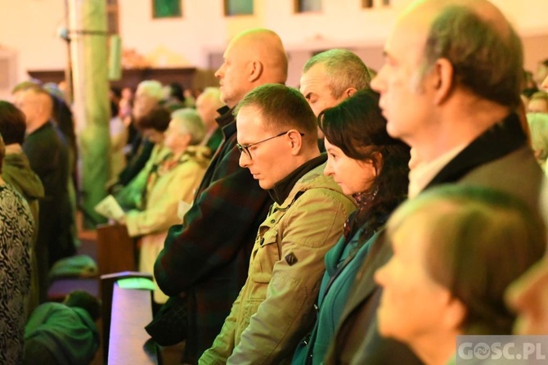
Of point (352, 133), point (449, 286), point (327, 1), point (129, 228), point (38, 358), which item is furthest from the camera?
point (327, 1)

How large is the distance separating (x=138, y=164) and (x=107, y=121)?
3876mm

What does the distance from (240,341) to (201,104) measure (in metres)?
8.54

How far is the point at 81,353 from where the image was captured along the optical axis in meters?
8.92

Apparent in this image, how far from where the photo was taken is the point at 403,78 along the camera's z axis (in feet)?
10.3

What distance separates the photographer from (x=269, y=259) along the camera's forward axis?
554 cm

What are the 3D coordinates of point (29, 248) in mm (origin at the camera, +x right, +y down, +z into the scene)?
(-1057, 284, 7173)

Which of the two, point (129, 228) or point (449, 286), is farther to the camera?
point (129, 228)

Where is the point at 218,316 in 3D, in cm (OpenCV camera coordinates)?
(-23, 55, 685)

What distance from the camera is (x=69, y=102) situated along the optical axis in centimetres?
1936

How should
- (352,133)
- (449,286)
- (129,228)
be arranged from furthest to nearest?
(129,228) → (352,133) → (449,286)

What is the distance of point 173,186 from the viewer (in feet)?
35.7

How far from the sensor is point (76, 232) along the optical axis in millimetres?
15763

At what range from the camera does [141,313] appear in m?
7.64

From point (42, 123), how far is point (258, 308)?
7389mm

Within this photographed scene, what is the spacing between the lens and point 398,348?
2881 millimetres

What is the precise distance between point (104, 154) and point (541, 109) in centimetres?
950

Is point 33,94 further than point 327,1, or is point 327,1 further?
point 327,1

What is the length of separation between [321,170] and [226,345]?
0.74 meters

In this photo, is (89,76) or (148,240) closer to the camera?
(148,240)

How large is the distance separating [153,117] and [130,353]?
757 cm

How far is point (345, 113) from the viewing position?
449 cm

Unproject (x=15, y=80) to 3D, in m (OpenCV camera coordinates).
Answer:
(-5.91, -2.33, 38.08)
